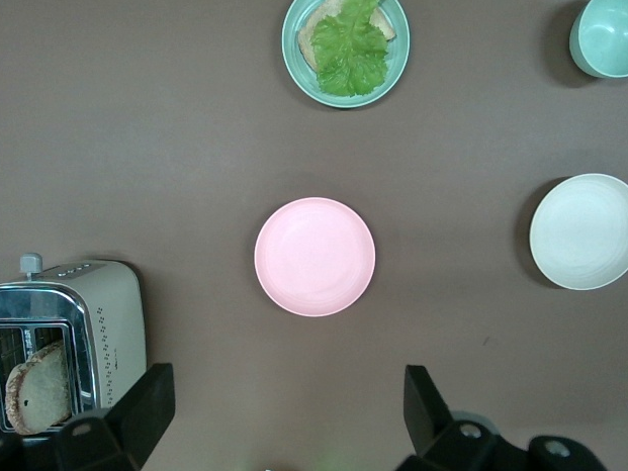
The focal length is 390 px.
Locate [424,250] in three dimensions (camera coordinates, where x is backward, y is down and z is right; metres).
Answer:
(-0.668, 0.025, 0.188)

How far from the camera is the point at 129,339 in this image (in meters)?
0.605

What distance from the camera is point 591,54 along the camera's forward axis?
2.015ft

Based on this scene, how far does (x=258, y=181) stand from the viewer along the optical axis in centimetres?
64.7

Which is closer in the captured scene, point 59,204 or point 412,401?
point 412,401

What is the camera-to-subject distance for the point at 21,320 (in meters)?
0.482

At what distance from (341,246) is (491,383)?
1.229 ft

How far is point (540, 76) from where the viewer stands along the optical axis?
63.6cm

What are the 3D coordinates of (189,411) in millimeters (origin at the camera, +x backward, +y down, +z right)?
(-693, 316, -223)

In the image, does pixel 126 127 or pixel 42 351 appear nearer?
pixel 42 351

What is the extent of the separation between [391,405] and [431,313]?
7.22 inches

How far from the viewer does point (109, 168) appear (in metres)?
0.636

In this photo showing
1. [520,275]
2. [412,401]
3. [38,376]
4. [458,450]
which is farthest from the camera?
[520,275]

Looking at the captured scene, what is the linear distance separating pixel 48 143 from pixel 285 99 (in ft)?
1.279

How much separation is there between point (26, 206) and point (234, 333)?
15.78 inches

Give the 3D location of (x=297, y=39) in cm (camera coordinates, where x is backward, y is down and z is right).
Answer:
(-60.7, -30.2, -2.5)

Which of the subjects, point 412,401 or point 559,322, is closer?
point 412,401

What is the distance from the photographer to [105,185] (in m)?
0.640

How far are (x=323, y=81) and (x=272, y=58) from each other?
92 millimetres

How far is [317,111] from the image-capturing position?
0.634 metres

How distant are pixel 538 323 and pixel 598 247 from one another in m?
0.163

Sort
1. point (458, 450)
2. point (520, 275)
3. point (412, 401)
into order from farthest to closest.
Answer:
point (520, 275)
point (412, 401)
point (458, 450)

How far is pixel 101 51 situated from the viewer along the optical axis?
24.14 inches
